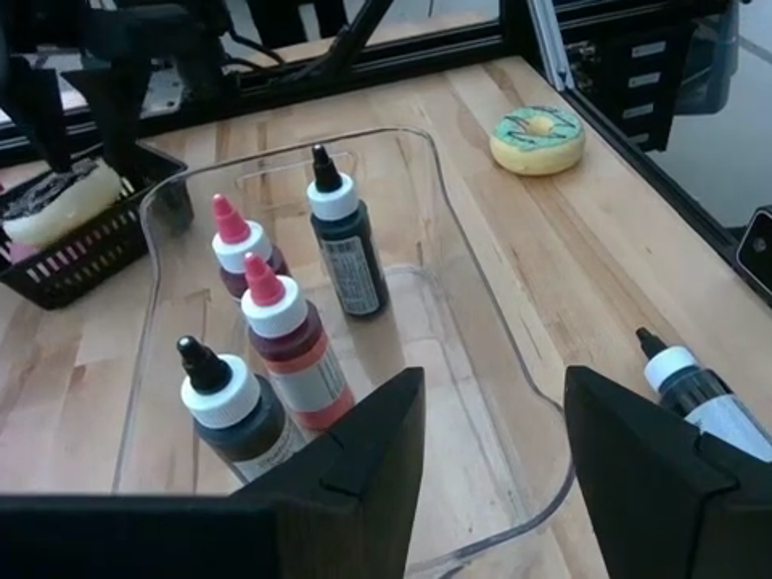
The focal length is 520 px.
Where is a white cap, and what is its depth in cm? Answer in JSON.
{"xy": [219, 409], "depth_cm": 20.5}
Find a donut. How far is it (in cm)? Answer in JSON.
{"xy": [537, 139], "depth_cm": 44.0}
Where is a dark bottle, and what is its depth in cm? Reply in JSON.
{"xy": [692, 388], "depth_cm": 26.3}
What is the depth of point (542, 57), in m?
0.573
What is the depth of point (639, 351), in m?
0.319
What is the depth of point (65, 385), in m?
0.340
